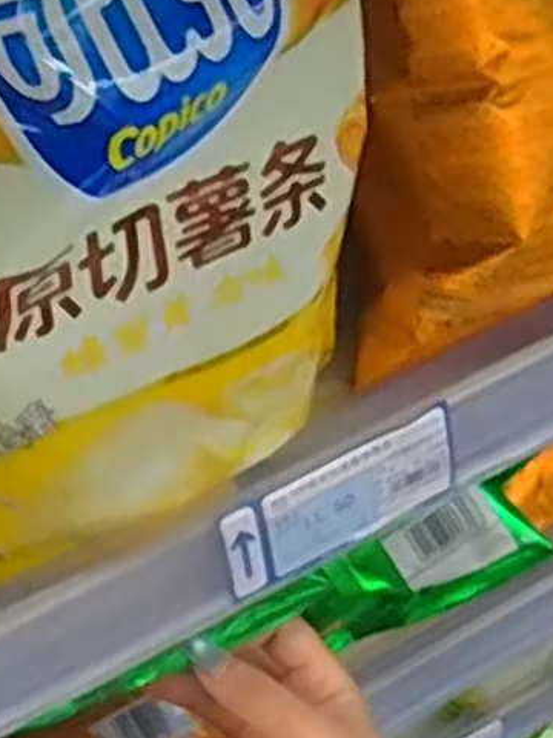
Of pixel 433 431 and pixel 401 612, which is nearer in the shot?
pixel 433 431

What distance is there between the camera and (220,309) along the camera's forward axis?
0.978 ft

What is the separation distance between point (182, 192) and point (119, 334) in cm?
3.9

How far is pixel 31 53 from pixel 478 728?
72.2cm

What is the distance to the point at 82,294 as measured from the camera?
0.877ft

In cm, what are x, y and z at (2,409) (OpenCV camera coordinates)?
(-6.7, 1.0, 27.1)

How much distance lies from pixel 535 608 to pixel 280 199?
442 millimetres

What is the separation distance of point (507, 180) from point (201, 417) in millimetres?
130

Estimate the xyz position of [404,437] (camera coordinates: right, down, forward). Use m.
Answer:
(0.044, 0.024, 0.387)

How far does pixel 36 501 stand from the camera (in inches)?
11.81

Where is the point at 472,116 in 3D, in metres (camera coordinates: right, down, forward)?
(0.061, -0.079, 0.359)

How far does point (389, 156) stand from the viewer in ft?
1.257

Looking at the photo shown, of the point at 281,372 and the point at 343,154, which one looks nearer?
the point at 343,154

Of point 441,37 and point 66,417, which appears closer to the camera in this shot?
point 66,417

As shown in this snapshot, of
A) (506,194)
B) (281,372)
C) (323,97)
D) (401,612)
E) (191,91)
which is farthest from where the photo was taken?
(401,612)

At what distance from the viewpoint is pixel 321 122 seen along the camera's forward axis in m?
0.287

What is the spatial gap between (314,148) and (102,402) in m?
0.085

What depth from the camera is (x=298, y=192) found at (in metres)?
0.293

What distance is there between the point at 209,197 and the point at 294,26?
0.044 metres

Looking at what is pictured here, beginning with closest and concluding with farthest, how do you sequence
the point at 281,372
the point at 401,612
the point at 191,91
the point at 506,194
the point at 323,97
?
the point at 191,91 < the point at 323,97 < the point at 281,372 < the point at 506,194 < the point at 401,612

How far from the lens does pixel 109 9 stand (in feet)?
0.769

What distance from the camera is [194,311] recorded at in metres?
0.292

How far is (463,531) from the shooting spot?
0.505 meters
